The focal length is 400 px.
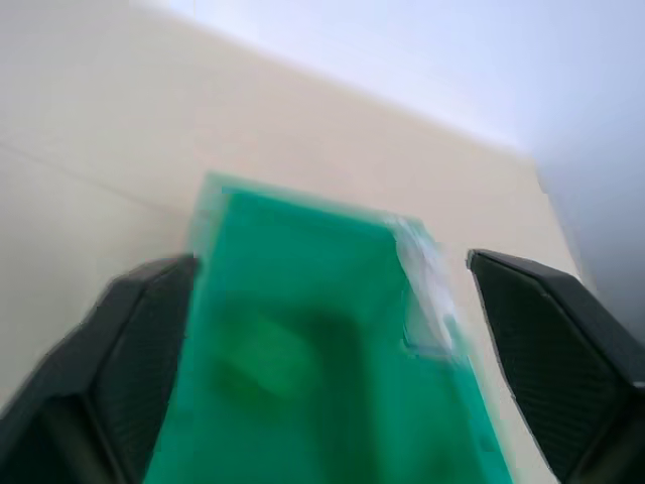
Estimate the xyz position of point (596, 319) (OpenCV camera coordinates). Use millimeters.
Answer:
(46, 13, 64)

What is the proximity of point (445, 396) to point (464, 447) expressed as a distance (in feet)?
0.073

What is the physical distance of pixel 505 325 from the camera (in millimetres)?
85

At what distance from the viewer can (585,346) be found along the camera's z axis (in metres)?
0.062

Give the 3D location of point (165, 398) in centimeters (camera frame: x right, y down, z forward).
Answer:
(-3.0, 3.1, 7.9)

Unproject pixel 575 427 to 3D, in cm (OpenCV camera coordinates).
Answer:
(4.4, 3.1, 6.6)

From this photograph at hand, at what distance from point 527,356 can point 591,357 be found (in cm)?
1.9

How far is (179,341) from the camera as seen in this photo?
9.0 cm

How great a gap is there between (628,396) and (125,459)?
7.6 centimetres

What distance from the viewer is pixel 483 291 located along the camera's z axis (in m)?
0.093

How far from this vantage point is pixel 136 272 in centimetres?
8.0

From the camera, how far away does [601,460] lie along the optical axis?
0.205 feet

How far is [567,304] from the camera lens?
6.7cm

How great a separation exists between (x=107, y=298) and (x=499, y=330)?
0.081 m

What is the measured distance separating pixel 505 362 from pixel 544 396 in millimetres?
13

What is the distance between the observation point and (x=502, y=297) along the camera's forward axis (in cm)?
8.4

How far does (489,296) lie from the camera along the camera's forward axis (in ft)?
0.295

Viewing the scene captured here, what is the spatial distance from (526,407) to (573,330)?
0.023 metres
